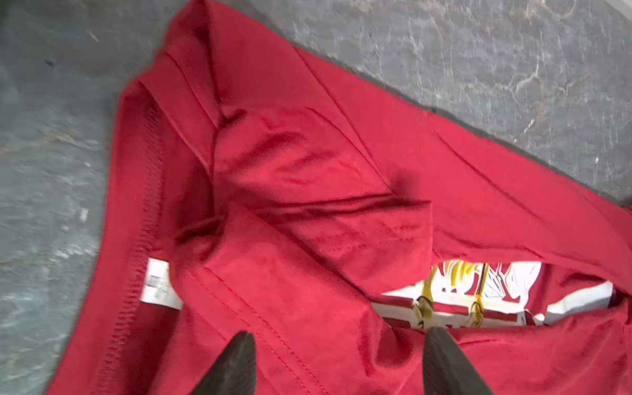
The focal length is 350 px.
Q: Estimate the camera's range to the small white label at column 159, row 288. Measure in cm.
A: Approx. 18.0 centimetres.
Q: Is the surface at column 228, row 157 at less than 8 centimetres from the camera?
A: No.
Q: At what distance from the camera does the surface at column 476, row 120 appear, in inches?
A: Approx. 10.4 inches.
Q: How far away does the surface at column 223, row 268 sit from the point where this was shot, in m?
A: Approx. 0.170 metres.
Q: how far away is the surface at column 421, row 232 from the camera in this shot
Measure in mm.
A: Approx. 218 millimetres.
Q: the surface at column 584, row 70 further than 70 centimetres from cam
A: No.
